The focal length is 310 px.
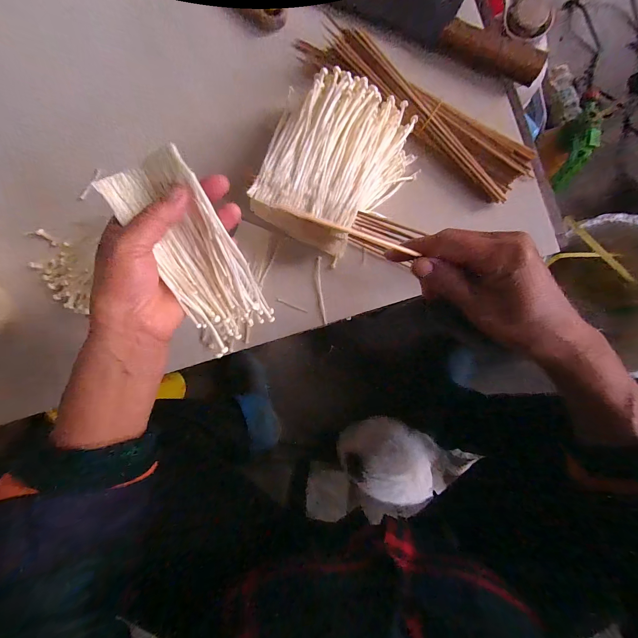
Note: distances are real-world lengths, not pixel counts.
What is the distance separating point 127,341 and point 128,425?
69 millimetres

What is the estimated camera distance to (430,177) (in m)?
0.347

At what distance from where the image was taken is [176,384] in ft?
2.407

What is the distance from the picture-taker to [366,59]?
324 mm

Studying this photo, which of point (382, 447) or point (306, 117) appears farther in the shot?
point (382, 447)

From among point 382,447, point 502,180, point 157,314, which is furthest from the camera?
point 382,447

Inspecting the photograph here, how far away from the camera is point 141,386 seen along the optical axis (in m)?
0.231

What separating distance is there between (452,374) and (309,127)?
21.54 inches

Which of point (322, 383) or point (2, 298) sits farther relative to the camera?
point (322, 383)

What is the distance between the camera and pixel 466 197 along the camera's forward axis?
34.4 centimetres

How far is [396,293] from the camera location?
0.345m

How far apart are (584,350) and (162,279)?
0.297 m

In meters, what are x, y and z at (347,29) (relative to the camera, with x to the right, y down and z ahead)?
(0.030, -0.304, 0.320)

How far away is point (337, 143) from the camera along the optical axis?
0.935 ft

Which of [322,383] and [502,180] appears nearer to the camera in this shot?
[502,180]

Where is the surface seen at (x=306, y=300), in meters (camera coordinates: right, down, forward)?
(-0.015, -0.021, 0.356)

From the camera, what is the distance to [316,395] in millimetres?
786

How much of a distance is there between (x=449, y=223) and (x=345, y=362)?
484 mm

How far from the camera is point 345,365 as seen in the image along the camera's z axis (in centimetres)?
78.0

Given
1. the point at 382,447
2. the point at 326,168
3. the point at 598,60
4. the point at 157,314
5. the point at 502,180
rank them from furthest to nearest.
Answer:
the point at 598,60, the point at 382,447, the point at 502,180, the point at 326,168, the point at 157,314

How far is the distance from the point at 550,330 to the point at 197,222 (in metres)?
0.252

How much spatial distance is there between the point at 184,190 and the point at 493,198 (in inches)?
12.37

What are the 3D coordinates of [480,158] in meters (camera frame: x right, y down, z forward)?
(0.174, -0.173, 0.328)
